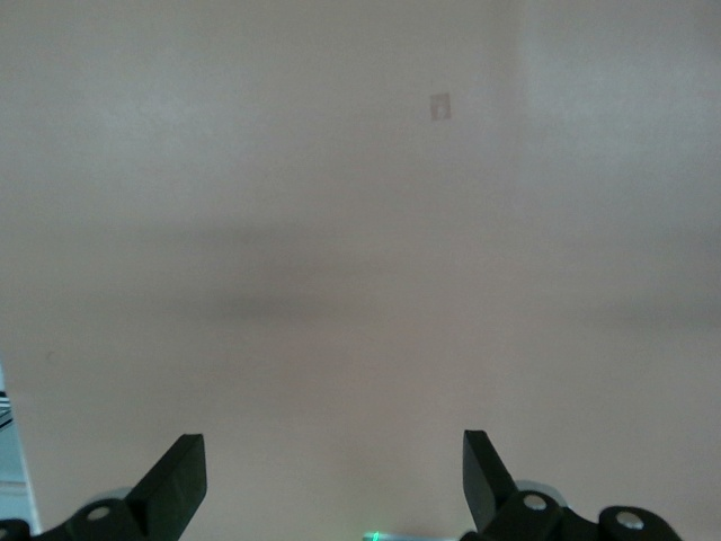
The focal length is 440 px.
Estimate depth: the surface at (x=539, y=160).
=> roughly 520 mm
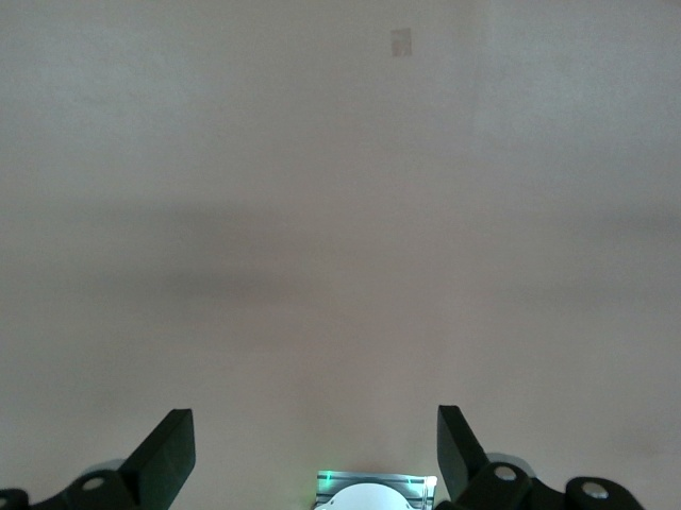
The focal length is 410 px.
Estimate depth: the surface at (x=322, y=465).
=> roughly 663 mm
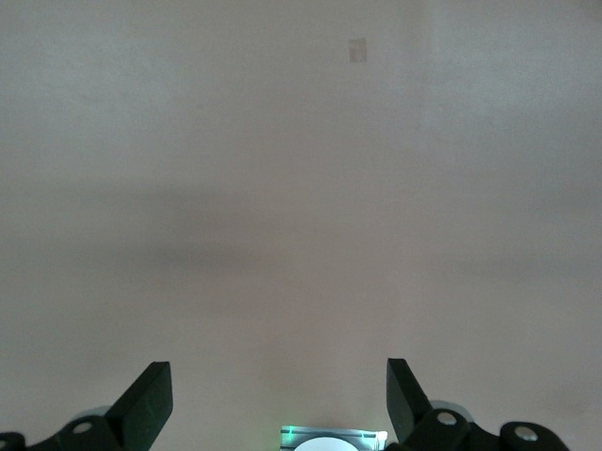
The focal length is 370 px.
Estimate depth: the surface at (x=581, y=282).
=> roughly 567 mm
